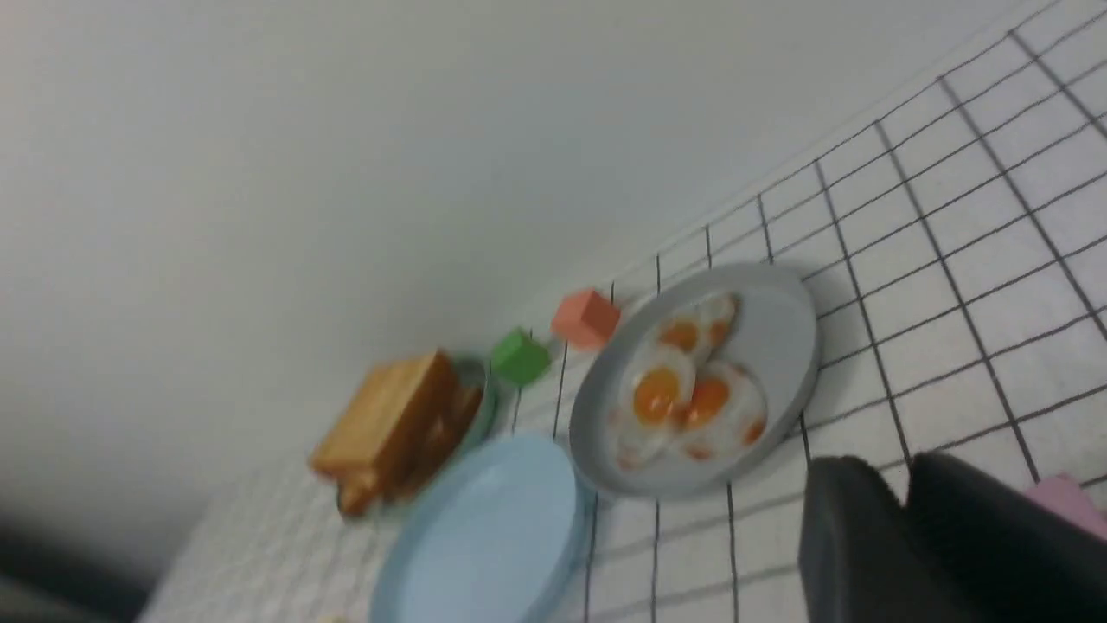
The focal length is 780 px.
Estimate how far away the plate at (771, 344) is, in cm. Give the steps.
Real size ≈ 18.1 cm
Edges: (578, 473), (811, 303)
Size in the image = √((811 − 578)² + (473 − 303)²) = 288 px
Distance from the camera = focal length × real size / size in the image = 780 × 18.1 / 288 = 49.0 cm
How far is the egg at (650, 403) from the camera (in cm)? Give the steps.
Real size ≈ 8.3 cm
Edges: (629, 469), (670, 346)
Size in the image = √((670 − 629)² + (469 − 346)²) = 130 px
Distance from the camera = focal length × real size / size in the image = 780 × 8.3 / 130 = 49.8 cm
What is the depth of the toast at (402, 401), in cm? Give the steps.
Real size ≈ 12.2 cm
Edges: (353, 473), (439, 350)
Size in the image = √((439 − 353)² + (473 − 350)²) = 150 px
Distance from the camera = focal length × real size / size in the image = 780 × 12.2 / 150 = 63.4 cm
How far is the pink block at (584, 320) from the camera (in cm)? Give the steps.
Real size ≈ 4.6 cm
Edges: (569, 342), (602, 297)
Size in the image = √((602 − 569)² + (342 − 297)²) = 56 px
Distance from the camera = focal length × real size / size in the image = 780 × 4.6 / 56 = 64.1 cm
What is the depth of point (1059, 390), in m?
0.344
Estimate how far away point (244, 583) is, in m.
0.780
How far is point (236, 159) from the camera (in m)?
0.630
